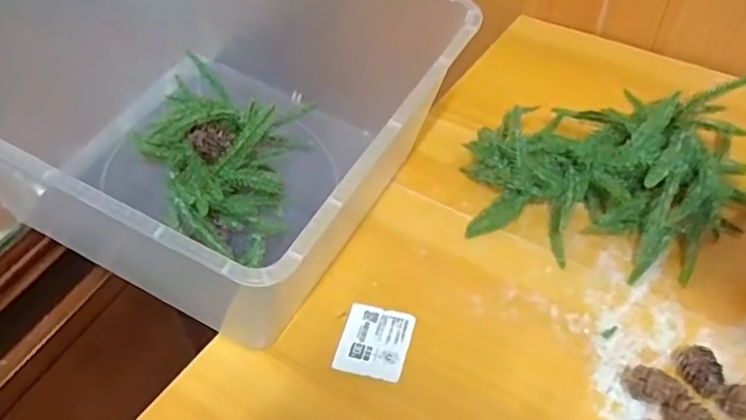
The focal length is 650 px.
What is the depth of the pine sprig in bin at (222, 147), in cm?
52.1
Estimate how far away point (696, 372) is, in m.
0.417
